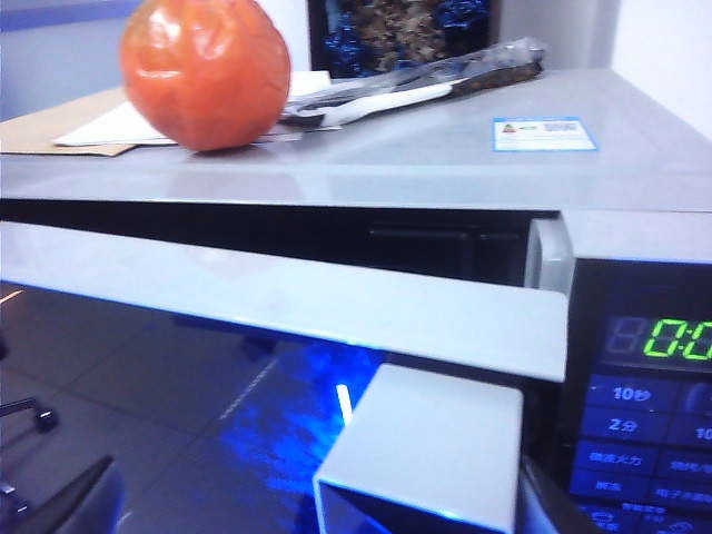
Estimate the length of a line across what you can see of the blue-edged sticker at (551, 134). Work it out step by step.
Physical span ≈ 4.7 cm
Opposite edges: (493, 134), (587, 134)
Span in pixels = 587 - 493 = 94 px
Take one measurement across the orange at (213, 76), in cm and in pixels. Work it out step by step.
Physical span ≈ 7.8 cm
Opposite edges: (121, 76), (292, 76)
Span in pixels = 292 - 121 = 171 px
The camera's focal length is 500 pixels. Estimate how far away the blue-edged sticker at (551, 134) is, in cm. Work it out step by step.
Depth = focal length × physical span / span in pixels = 500 × 4.7 / 94 = 25.0 cm
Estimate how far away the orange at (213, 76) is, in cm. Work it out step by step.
Depth = focal length × physical span / span in pixels = 500 × 7.8 / 171 = 22.8 cm
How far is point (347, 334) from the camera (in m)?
0.126
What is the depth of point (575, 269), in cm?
15.7
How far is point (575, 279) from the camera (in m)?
0.158
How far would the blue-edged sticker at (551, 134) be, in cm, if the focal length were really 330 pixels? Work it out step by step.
Depth = focal length × physical span / span in pixels = 330 × 4.7 / 94 = 16.5 cm
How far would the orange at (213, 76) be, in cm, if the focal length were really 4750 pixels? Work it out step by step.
Depth = focal length × physical span / span in pixels = 4750 × 7.8 / 171 = 216.7 cm
